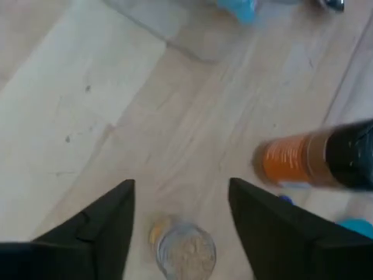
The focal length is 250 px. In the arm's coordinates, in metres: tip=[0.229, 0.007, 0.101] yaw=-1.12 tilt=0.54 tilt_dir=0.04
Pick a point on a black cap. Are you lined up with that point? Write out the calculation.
Black cap: pixel (364, 156)
Going straight down, the gripper lands at: (140, 183)
Offset right in the picture ≈ 0.106 m
Offset up in the picture ≈ 0.014 m
Picture right, in the arm's axes = (cos(yaw), sin(yaw)) = (cos(-1.12), sin(-1.12)) = (0.436, -0.900)
Picture up, in the arm's axes = (-sin(yaw), cos(yaw)) = (0.900, 0.436)
Move = offset right × picture right + offset up × picture up = 0.106 × (0.436, -0.900) + 0.014 × (0.900, 0.436) = (0.059, -0.089) m
Target = tip + move = (0.229, 0.007) + (0.059, -0.089) = (0.288, -0.082) m
Distance to move = √(0.059² + (-0.089)²) = 0.107 m
Lined up (within 0.02 m)? 0.107 ≥ 0.02, so no
